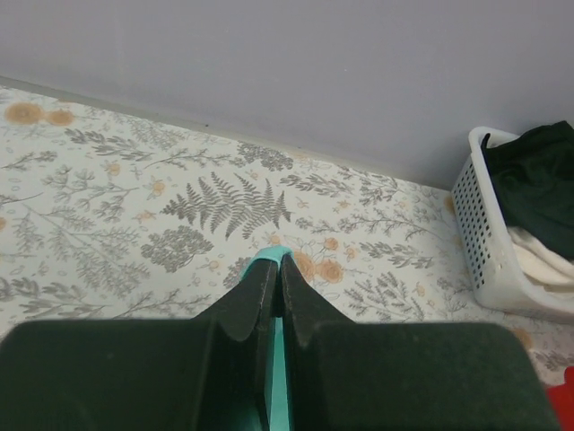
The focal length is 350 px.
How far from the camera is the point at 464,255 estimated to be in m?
0.49

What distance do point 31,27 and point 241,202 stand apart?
1.080 feet

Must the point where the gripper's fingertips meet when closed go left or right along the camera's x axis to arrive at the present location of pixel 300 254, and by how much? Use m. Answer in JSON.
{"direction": "right", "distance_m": 0.025}

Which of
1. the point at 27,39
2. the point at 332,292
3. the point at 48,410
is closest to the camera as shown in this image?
the point at 48,410

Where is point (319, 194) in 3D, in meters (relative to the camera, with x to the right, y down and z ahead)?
(0.055, -0.033, 0.484)

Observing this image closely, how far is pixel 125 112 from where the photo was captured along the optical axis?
479 mm

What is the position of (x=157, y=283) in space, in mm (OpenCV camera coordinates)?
(-126, 66, 361)

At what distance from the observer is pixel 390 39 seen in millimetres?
407

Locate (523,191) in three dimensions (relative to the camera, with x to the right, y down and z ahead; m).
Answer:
(0.340, -0.038, 0.486)

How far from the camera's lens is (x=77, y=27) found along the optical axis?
0.42 m

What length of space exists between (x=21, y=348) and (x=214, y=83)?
0.48 meters

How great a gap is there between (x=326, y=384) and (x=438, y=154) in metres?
0.57

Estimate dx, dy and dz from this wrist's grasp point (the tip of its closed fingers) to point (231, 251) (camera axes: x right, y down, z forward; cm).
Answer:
(-5.4, 2.0, 25.4)

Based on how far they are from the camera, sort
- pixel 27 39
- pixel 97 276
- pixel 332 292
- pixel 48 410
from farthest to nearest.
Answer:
pixel 27 39, pixel 332 292, pixel 97 276, pixel 48 410

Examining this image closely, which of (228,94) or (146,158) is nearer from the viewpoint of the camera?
(146,158)

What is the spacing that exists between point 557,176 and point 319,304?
57.2cm

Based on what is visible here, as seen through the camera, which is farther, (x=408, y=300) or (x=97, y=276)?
(x=408, y=300)

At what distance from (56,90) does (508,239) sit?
588mm

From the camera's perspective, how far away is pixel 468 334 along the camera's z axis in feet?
0.11

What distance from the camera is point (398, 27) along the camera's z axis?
15.56 inches

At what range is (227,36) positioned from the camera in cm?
41.6

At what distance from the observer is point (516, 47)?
0.40m

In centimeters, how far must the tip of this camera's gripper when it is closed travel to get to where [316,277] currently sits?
27.2

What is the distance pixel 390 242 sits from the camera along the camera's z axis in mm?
470

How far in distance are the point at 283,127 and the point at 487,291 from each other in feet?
1.13

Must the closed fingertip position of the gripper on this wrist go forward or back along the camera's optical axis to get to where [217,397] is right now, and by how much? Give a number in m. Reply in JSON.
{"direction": "back", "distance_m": 0.113}

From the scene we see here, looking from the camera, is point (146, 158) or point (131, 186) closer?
point (131, 186)
